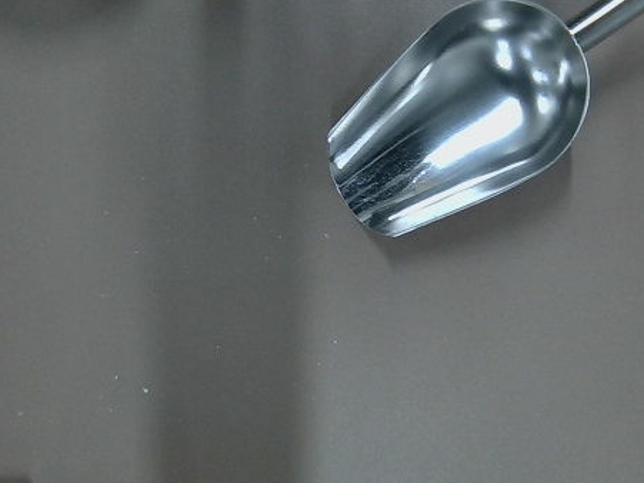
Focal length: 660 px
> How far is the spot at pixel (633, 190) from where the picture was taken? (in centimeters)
About 37.2 centimeters
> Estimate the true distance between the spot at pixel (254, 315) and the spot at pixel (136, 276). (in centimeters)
About 7.6 centimeters
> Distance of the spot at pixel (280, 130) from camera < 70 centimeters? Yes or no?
Yes
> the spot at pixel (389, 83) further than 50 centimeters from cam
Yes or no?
No
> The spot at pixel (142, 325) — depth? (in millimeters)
About 405 millimeters
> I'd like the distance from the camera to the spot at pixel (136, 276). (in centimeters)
About 40.6 centimeters
